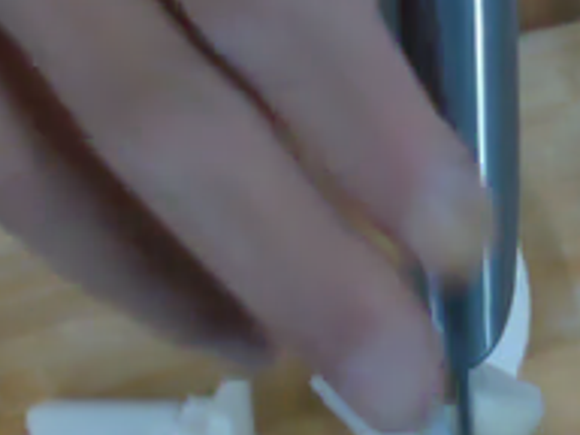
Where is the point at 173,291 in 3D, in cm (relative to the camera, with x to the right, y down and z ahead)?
(-1.7, 1.1, 20.9)

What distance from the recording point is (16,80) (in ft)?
0.633

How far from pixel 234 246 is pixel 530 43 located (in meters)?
0.178

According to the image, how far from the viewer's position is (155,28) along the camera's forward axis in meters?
0.174

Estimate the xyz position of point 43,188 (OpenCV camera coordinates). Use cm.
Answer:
(-3.4, -0.4, 19.9)

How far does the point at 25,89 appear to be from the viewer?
0.636 ft

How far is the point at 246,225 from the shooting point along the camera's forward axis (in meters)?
0.176

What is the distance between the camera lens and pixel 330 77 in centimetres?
16.8

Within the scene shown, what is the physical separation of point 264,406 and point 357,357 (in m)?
0.185

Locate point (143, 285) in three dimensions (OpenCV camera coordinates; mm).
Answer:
(-21, 10, 208)

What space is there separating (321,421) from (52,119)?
6.93 inches

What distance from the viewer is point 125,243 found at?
0.204m

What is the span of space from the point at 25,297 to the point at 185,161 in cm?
19.6

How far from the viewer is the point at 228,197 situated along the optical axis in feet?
0.575

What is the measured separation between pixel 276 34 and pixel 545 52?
0.181m

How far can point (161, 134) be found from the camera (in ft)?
0.571

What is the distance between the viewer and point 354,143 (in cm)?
17.0

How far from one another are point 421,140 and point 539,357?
18.7 centimetres
